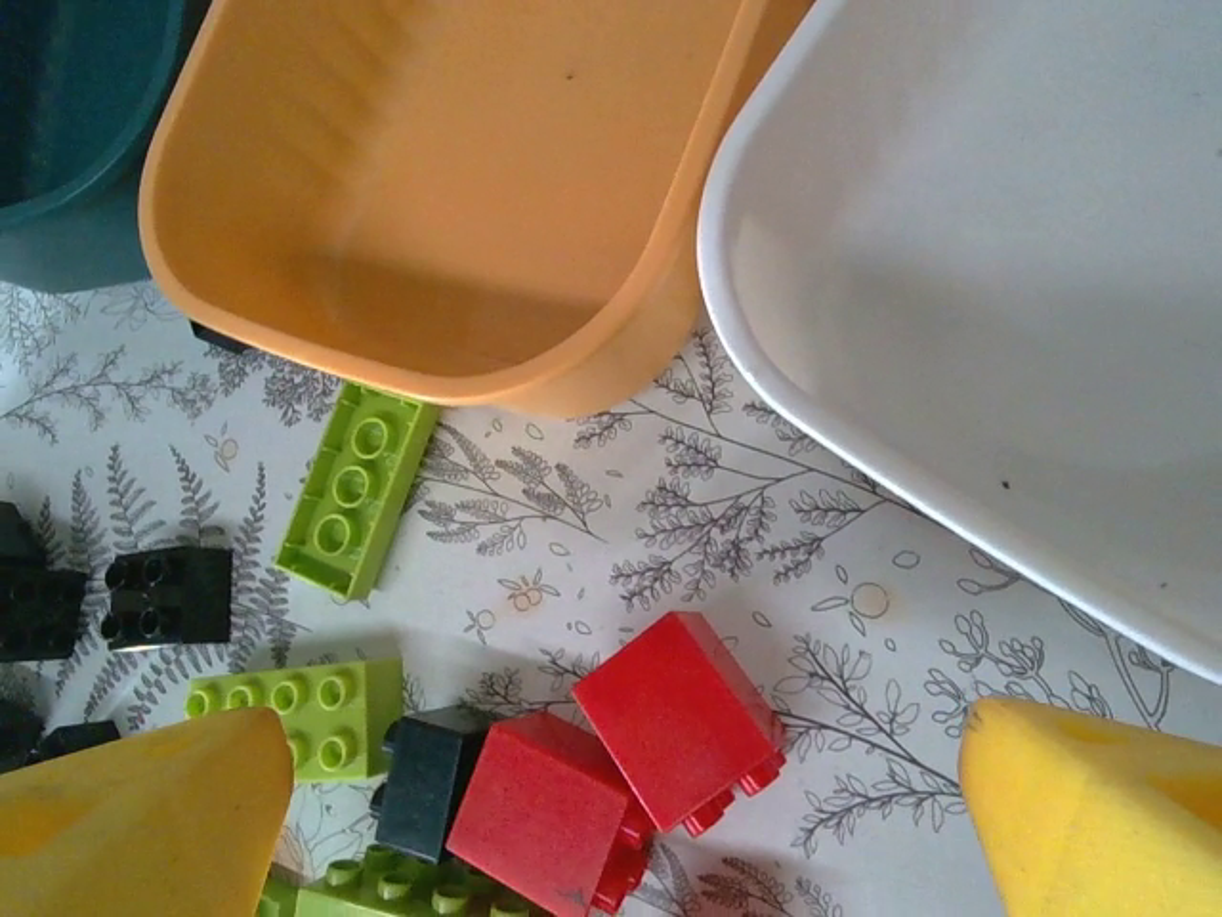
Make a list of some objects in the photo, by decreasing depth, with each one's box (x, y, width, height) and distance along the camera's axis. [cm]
1. teal plastic bin: [0, 0, 206, 292]; 32.8 cm
2. black toy block: [0, 502, 46, 65]; 27.2 cm
3. black toy block: [0, 565, 88, 98]; 25.7 cm
4. orange plastic bin: [139, 0, 671, 416]; 25.3 cm
5. black toy block: [99, 546, 134, 105]; 23.5 cm
6. green toy block: [275, 382, 164, 216]; 23.0 cm
7. green toy block: [185, 657, 218, 124]; 20.8 cm
8. white plastic bin: [699, 0, 523, 680]; 19.7 cm
9. black toy block: [370, 705, 123, 159]; 18.4 cm
10. red toy block: [447, 713, 206, 204]; 17.3 cm
11. red toy block: [573, 611, 212, 226]; 16.8 cm

